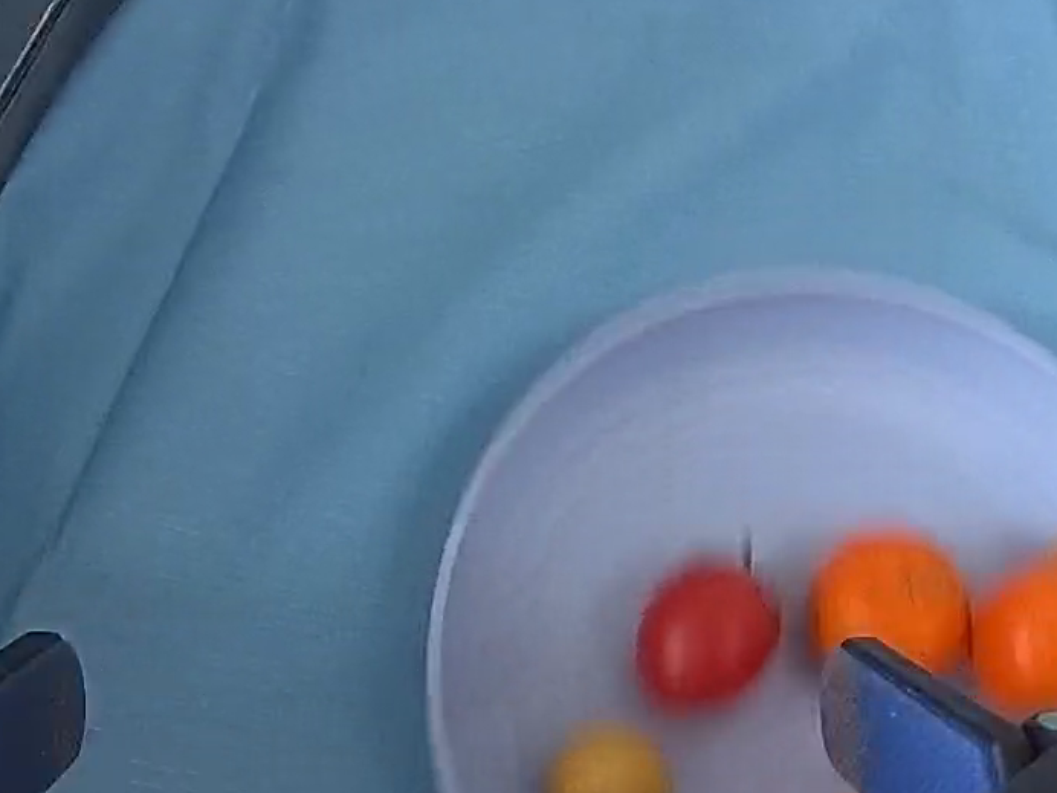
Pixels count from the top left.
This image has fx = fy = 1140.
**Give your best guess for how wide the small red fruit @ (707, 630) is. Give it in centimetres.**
3.3

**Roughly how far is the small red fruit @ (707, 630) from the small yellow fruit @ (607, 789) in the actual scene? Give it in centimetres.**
3.9

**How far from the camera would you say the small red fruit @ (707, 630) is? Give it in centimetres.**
22.7

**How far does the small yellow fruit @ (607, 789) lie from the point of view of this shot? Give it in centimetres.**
21.6

